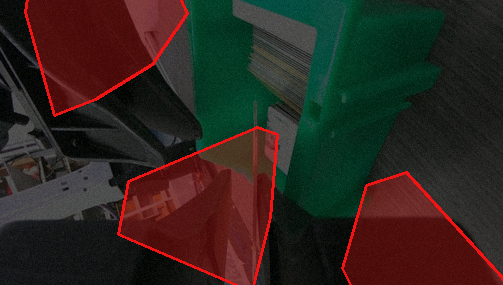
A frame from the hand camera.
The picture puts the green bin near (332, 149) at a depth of 10.6 cm.
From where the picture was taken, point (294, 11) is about 8.2 cm away.
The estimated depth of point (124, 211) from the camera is 351.4 cm.
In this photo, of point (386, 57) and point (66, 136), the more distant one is point (66, 136).
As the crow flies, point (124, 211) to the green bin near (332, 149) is 393.4 cm.
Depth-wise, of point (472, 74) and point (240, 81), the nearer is point (472, 74).
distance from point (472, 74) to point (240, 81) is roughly 13.3 cm
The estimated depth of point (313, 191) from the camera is 11.9 cm.
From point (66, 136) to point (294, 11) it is 16.4 cm.
